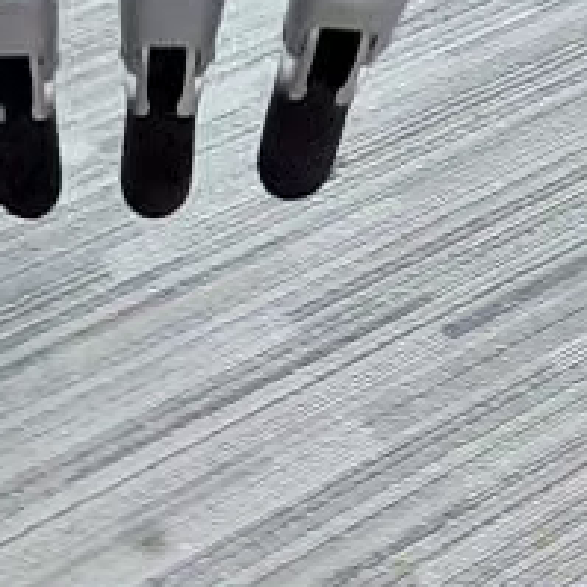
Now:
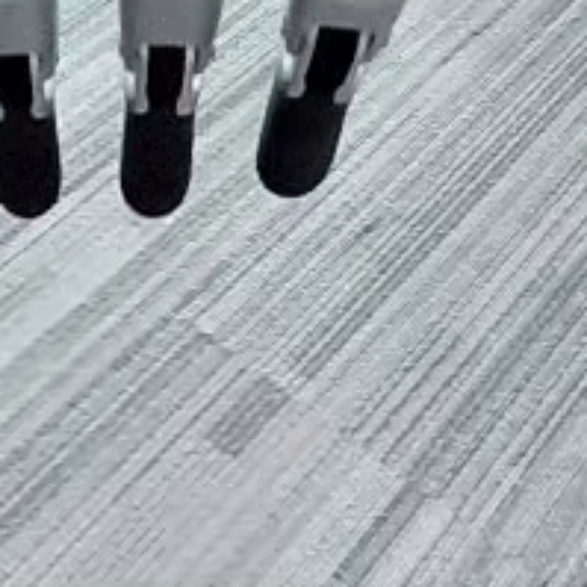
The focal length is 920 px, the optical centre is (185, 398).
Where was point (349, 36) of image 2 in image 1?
on the gripper
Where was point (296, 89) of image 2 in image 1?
on the gripper
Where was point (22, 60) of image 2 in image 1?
on the gripper
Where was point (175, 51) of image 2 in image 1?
on the gripper
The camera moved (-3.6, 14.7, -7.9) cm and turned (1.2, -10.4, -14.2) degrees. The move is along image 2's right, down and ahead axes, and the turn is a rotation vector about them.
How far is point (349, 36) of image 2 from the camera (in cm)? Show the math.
In image 1: it moves with the camera, so can't triangulate
Depth by eye ≈ 16.2 cm
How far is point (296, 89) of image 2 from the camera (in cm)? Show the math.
In image 1: it moves with the camera, so can't triangulate
Depth by eye ≈ 17.7 cm
